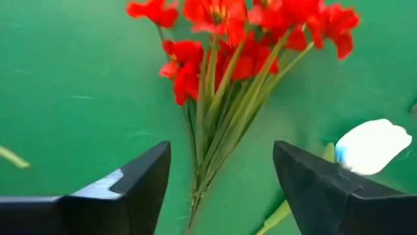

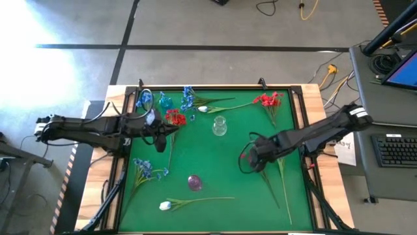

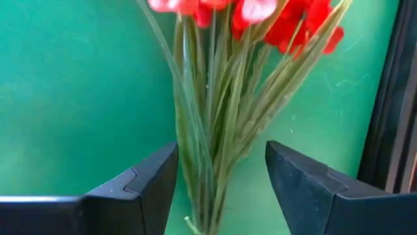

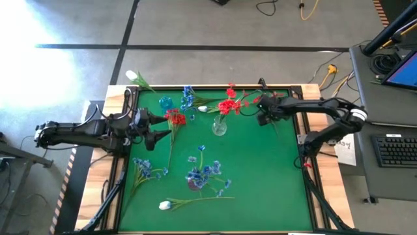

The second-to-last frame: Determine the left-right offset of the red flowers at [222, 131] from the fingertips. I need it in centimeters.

left by 0.3 cm

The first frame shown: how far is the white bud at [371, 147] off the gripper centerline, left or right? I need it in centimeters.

right by 10.8 cm

